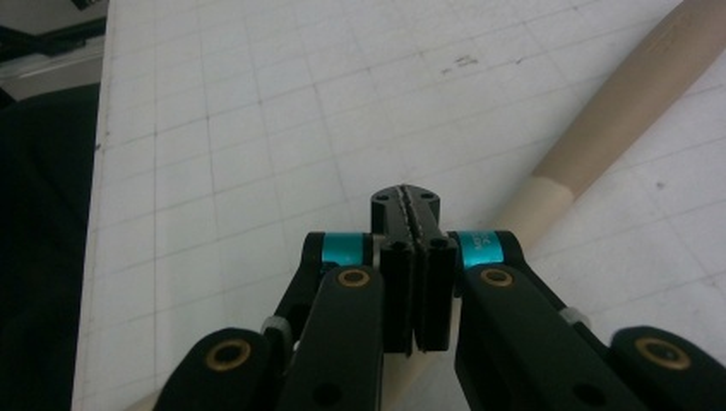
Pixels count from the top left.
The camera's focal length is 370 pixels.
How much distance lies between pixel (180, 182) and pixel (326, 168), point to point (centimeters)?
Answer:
5.8 centimeters.
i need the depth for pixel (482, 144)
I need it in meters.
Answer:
0.135 meters.
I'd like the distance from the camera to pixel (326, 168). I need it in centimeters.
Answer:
13.9 centimeters.
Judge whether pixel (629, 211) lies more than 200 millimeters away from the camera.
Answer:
No.
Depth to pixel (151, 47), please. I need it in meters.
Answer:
0.186 meters.
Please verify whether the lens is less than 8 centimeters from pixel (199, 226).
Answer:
No.
